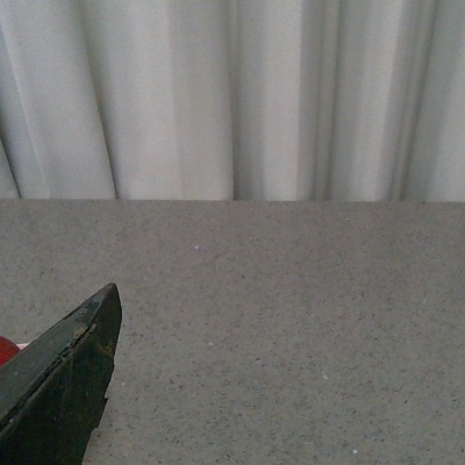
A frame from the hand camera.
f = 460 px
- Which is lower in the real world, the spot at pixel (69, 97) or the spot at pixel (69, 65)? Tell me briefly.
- It's the spot at pixel (69, 97).
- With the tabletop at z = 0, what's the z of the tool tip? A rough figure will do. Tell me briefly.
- The drop is 12 inches.
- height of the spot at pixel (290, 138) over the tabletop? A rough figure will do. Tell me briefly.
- It's 4 inches up.
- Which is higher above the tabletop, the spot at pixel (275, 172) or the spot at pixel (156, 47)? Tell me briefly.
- The spot at pixel (156, 47) is higher.
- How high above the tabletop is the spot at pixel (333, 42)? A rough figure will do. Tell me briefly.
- It's 9 inches up.
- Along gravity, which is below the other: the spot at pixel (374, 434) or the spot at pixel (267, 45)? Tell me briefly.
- The spot at pixel (374, 434) is lower.
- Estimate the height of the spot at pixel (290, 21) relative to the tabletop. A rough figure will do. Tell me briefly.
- It's 10 inches up.
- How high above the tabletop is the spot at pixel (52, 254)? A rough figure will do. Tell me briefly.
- Its height is 0 inches.
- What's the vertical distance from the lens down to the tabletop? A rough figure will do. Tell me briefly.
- It's 14 inches up.
